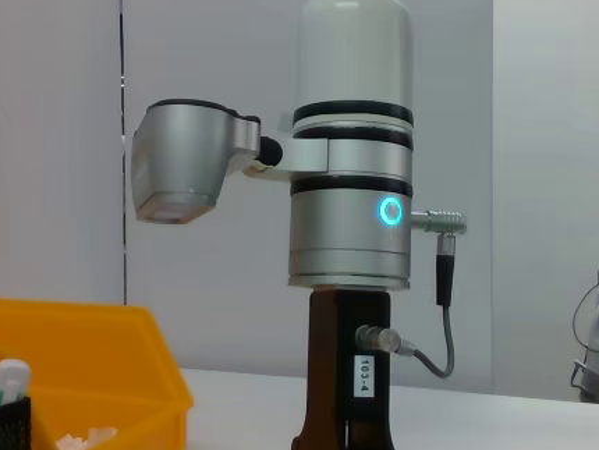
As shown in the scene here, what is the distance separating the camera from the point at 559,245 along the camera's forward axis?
2381mm

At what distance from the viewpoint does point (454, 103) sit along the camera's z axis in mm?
842

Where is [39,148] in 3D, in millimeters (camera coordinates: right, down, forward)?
(-243, -72, 789)

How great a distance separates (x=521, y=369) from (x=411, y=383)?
1678 mm

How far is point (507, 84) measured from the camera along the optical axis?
2357 mm

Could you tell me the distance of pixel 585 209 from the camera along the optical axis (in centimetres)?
236.0

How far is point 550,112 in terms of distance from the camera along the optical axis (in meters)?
2.347

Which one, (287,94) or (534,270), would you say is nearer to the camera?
(287,94)

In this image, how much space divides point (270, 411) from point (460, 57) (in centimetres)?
38.7

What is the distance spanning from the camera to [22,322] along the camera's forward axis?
600mm

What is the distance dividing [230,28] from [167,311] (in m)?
0.312

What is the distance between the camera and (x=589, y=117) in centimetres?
233.5

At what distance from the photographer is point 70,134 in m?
0.835

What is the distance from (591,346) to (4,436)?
5.587 ft

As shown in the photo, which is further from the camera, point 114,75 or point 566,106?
point 566,106

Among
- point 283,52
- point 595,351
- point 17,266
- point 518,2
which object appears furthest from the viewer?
point 518,2

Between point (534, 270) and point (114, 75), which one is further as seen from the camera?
point (534, 270)

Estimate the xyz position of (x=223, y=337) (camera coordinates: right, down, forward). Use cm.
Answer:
(-8.1, 12.1, 91.1)

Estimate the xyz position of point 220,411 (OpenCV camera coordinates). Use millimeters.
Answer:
(-69, 165, 754)

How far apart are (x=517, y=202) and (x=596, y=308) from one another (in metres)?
0.539

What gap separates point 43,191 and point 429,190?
0.375 m

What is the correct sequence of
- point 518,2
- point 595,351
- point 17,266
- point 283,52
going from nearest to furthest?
point 17,266, point 283,52, point 595,351, point 518,2

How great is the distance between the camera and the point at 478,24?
835 millimetres
